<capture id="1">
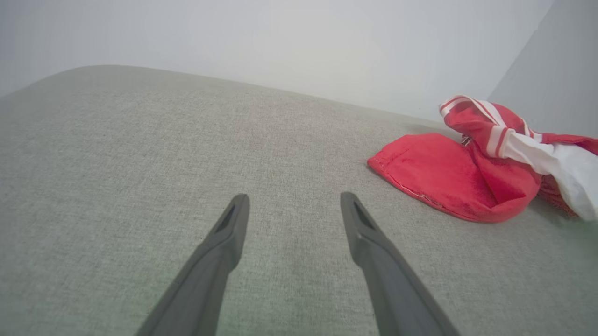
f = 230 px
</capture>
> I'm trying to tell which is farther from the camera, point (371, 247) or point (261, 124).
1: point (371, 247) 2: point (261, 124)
2: point (261, 124)
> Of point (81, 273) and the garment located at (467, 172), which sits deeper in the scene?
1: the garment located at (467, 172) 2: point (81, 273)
1: the garment located at (467, 172)
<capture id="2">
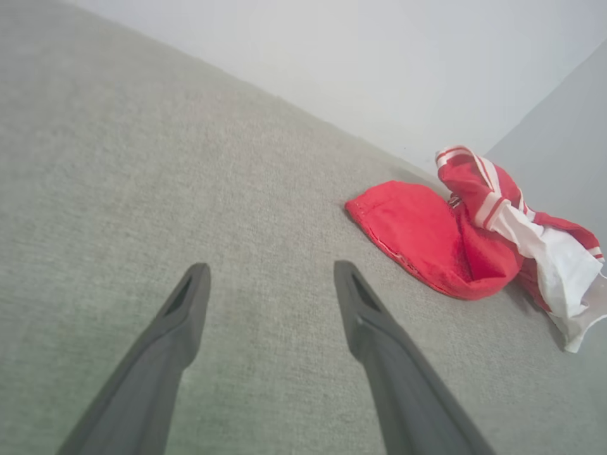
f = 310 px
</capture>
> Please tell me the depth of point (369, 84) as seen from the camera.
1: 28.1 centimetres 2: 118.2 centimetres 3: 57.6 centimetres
3: 57.6 centimetres
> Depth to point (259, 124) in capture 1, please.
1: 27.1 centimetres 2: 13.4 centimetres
1: 27.1 centimetres
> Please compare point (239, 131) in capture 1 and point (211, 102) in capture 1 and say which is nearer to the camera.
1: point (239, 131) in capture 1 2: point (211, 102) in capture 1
1: point (239, 131) in capture 1
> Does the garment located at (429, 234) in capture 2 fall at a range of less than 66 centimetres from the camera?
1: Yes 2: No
1: Yes
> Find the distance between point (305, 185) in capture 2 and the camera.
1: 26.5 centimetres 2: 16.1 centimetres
1: 26.5 centimetres
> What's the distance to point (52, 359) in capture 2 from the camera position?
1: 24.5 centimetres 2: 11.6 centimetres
2: 11.6 centimetres
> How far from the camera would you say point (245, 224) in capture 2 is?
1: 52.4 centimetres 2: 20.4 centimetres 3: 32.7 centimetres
2: 20.4 centimetres
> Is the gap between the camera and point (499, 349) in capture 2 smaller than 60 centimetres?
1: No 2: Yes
2: Yes
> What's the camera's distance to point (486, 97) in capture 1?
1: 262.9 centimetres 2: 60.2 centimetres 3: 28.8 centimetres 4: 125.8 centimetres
2: 60.2 centimetres
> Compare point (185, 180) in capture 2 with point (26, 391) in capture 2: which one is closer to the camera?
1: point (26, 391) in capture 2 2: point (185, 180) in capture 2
1: point (26, 391) in capture 2
